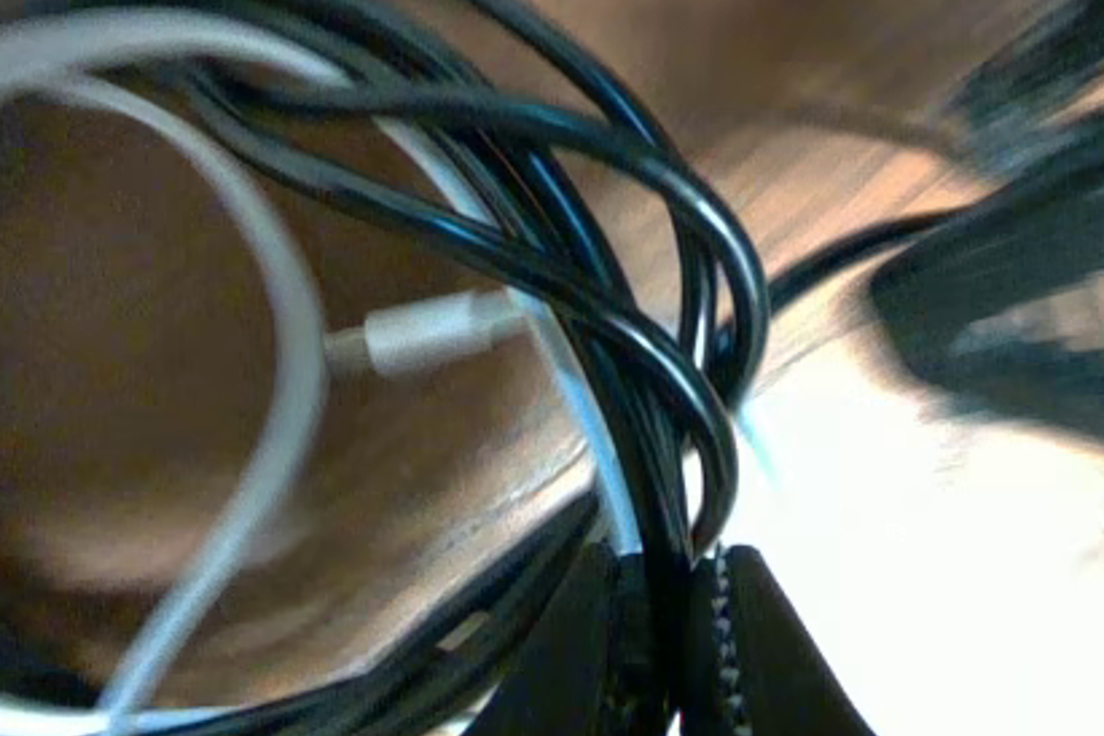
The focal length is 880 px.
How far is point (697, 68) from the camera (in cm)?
14.6
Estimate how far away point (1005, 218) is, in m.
0.080
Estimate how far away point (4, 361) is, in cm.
12.5
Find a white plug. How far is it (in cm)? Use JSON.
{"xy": [415, 337], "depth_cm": 13.8}
